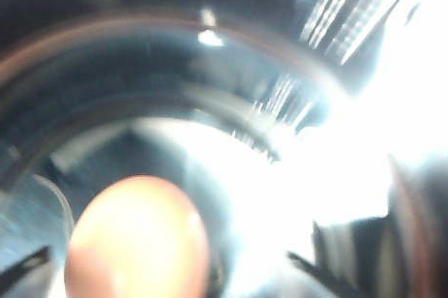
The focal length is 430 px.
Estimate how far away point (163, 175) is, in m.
0.192
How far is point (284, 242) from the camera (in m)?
0.181
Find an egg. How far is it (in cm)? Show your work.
Location: (136, 266)
Edges: (66, 266), (206, 284)
Size in pixels = √((206 − 66)² + (284 − 266)²) = 141 px
Real size ≈ 4.2 cm
Distance from the camera = focal length × real size ÷ size in pixels = 430 × 4.2 ÷ 141 = 12.8 cm
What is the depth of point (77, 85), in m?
0.188
